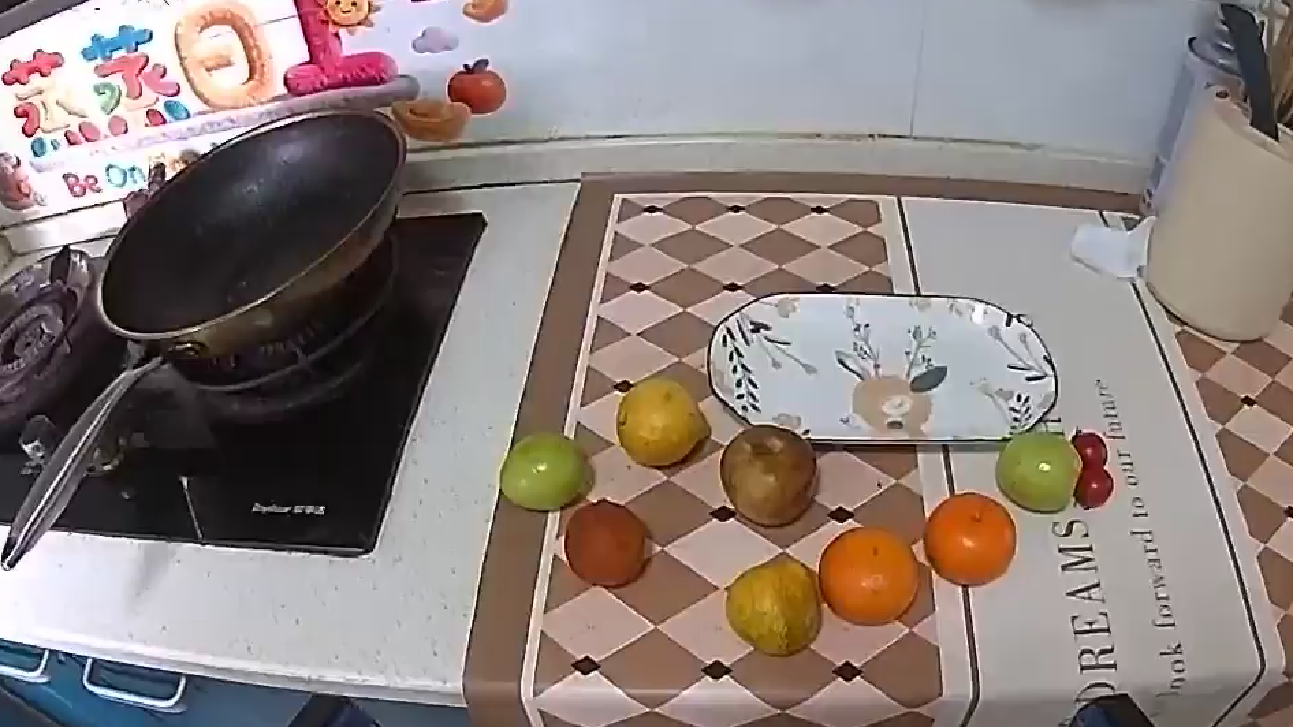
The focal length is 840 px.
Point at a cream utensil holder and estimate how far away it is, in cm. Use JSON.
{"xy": [1237, 246], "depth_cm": 61.3}
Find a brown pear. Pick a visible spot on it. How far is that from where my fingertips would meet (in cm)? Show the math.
Where the fingertips would meet: at (717, 673), depth ≈ 13.1 cm
Brown pear: at (767, 476), depth ≈ 54.7 cm
Ahead = object depth − fingertip depth = 54.7 − 13.1 = 41.6 cm
Right of the fingertips ≈ 3.2 cm
Down from the fingertips ≈ -2.1 cm
Distance = √(ahead² + right² + down²) = √(41.6² + 3.2² + (-2.1)²) = 41.8 cm
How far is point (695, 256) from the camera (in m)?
0.760
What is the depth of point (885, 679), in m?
0.508
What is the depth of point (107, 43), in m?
0.669
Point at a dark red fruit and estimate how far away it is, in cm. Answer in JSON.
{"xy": [604, 543], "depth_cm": 53.1}
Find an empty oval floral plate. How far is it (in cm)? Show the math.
Location: (882, 365)
Edge pixels: (706, 365), (1055, 374)
Size in the image = √((1055 − 706)² + (374 − 365)²) = 349 px
True size ≈ 28.0 cm
Distance from the camera = focal length × true size ÷ size in the image = 840 × 28.0 ÷ 349 = 67.4 cm
